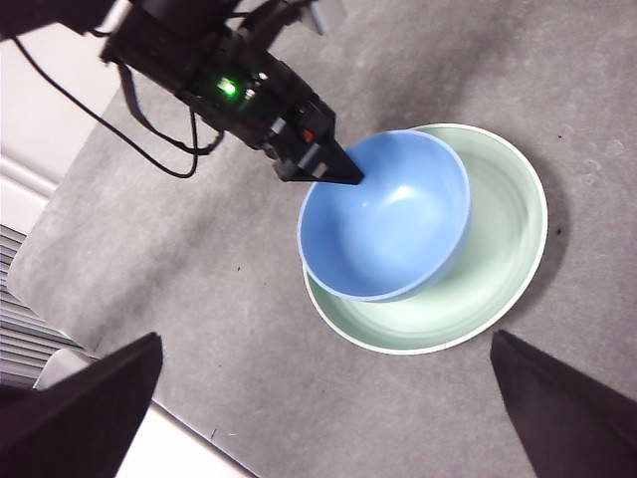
**Which lies at the greater depth: point (127, 135) or the bowl located at (383, 213)? Answer in a sentence.**
Of point (127, 135) and the bowl located at (383, 213), the one farther from the camera is point (127, 135).

**Give a pixel on a plate, and its distance along the optical axis in metres.**
(498, 250), 0.338 m

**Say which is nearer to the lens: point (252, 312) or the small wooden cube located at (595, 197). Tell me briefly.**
I don't see a small wooden cube.

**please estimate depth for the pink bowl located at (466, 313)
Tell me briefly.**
The camera can't see the pink bowl from here.

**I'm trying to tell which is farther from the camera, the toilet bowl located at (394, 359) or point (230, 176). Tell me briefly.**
No toilet bowl in view, so I can't say.

